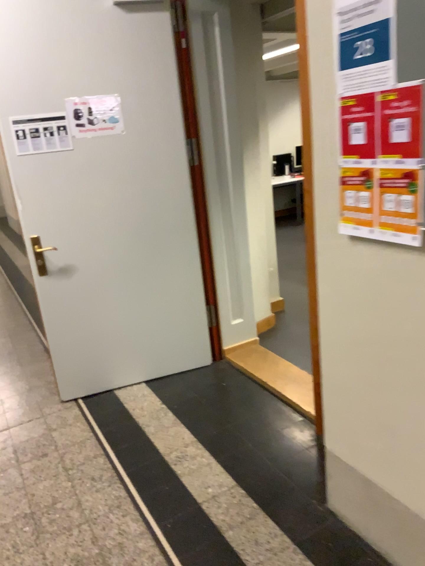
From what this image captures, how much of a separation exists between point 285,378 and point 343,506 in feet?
3.77

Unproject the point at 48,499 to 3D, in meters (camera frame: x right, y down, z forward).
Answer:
(-0.75, 1.03, 2.19)

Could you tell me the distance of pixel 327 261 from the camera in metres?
1.60

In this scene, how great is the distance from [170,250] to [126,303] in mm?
439

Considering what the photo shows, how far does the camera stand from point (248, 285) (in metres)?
3.48

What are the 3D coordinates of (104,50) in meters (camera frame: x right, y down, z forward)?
(-0.59, -1.24, 2.61)

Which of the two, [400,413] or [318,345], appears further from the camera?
[318,345]

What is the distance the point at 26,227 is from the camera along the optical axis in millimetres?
2725

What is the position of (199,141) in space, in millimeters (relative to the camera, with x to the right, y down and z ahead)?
(-77, -846, 2959)

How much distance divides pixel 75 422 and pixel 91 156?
1550 mm

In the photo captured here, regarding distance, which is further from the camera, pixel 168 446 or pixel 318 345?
pixel 168 446

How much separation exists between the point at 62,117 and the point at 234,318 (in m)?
1.74

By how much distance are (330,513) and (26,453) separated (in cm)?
161

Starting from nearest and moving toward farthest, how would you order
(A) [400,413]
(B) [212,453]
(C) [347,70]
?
(C) [347,70], (A) [400,413], (B) [212,453]

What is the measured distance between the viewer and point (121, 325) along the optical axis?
304cm

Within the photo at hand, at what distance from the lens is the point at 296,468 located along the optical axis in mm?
2188

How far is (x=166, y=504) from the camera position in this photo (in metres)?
2.08

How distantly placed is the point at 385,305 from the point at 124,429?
5.82ft

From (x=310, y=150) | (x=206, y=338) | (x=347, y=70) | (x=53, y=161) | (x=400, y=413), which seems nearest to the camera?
(x=347, y=70)

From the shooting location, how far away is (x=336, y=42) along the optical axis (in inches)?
52.3

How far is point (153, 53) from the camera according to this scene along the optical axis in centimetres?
268

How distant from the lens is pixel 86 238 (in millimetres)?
2836

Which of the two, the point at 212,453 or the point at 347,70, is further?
the point at 212,453
